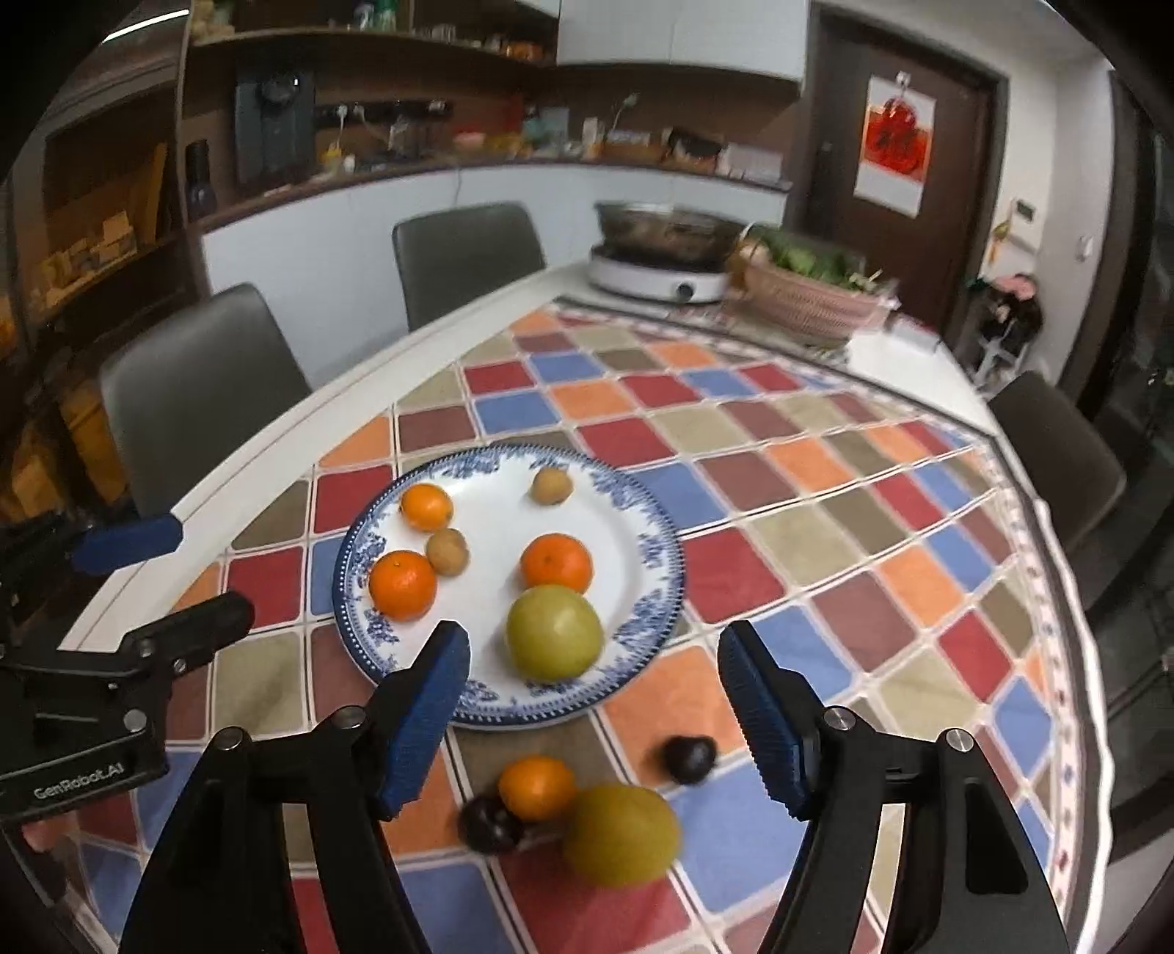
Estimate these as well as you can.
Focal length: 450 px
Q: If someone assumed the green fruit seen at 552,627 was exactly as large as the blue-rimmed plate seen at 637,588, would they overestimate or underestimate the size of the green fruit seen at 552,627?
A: overestimate
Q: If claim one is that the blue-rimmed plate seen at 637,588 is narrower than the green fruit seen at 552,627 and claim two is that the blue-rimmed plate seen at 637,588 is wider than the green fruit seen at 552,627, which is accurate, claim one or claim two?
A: claim two
